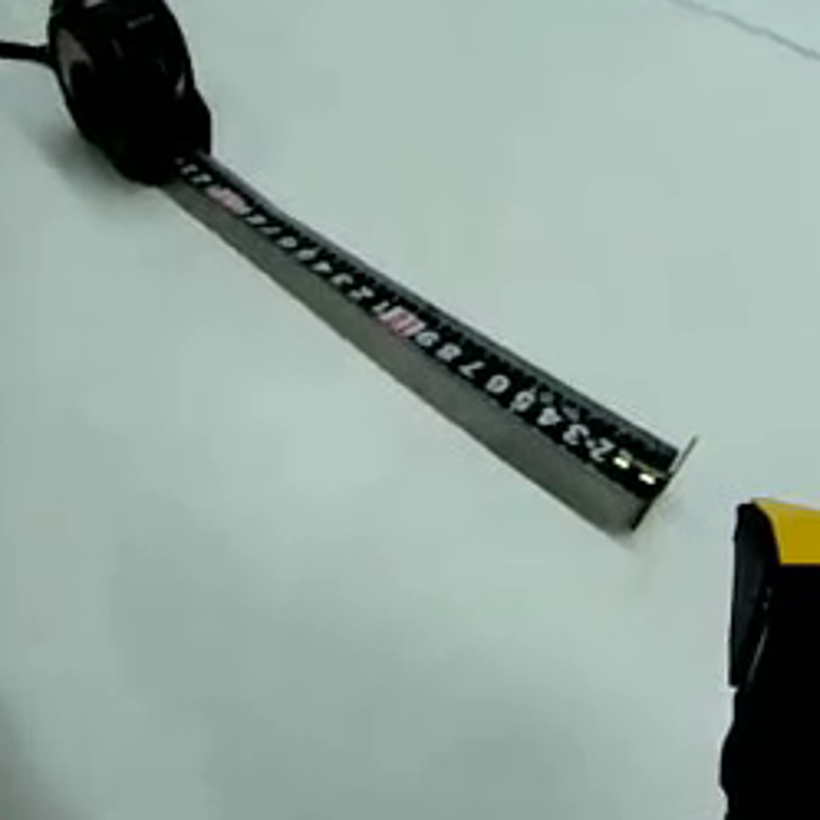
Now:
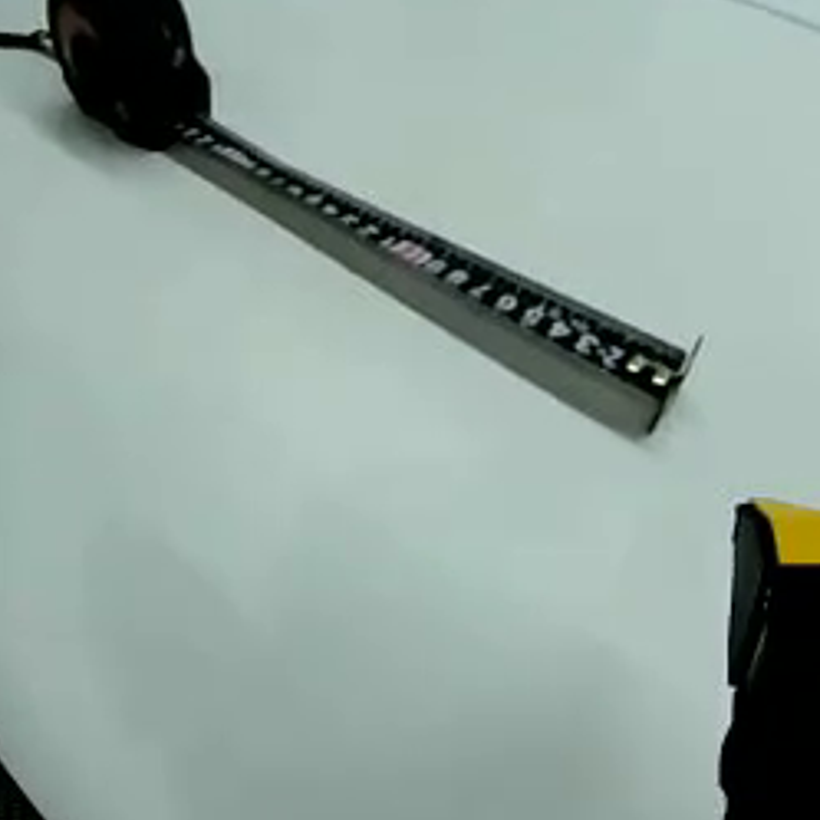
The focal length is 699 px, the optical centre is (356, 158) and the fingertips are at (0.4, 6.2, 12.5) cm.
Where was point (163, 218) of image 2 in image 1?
[158, 256]
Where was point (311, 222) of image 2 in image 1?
[304, 278]
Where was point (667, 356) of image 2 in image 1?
[657, 454]
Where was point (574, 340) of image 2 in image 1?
[563, 430]
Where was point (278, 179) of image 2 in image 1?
[273, 228]
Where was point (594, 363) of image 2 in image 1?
[581, 456]
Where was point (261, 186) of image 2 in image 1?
[255, 234]
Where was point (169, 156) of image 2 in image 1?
[166, 193]
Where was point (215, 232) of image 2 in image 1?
[208, 275]
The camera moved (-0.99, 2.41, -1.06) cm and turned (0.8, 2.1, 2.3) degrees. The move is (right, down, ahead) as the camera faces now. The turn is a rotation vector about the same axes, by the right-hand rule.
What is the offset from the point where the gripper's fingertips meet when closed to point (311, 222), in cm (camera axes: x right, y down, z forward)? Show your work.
Same point in image 1: (304, 278)
Lens distortion: small
With the camera's turn undone = (304, 278) rotated by (-0.8, -2.1, -2.3) degrees = (283, 291)
Shift in y = 291 - 222 = 69 px
Pixels from centre = 291 - 158 = 133 px
Depth = (focal length × move down - pixels from centre × move ahead) / shift = (699 × 2.41 - 133 × (-1.06)) / 69 = (1684.59 - (-140.98)) / 69 = 1825.57 / 69 = 26.5 cm
Right of the camera = (x - centre x) × depth / focal length = (311 - 356) × 26.5 / 699 = -1.7 cm
Down from the camera = (y - centre y) × depth / focal length = (222 - 158) × 26.5 / 699 = 2.4 cm
From the fingertips = (right, down, depth) - fingertips = (-1.7, 2.4, 26.5) - (0.4, 6.2, 12.5) = (-2.1, -3.8, 14.0) cm
Is that point where the fingertips would close? no
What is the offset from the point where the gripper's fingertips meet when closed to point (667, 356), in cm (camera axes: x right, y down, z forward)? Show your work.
Same point in image 1: (657, 454)
Lens distortion: too large to triangulate
Depth ≈ 19.1 cm
Right of the camera ≈ 9.4 cm
Down from the camera ≈ 6.0 cm
From the fingertips = (right, down, depth) - fingertips = (9.4, 6.0, 19.1) - (0.4, 6.2, 12.5) = (9.0, -0.2, 6.6) cm
Is that point where the fingertips would close? no
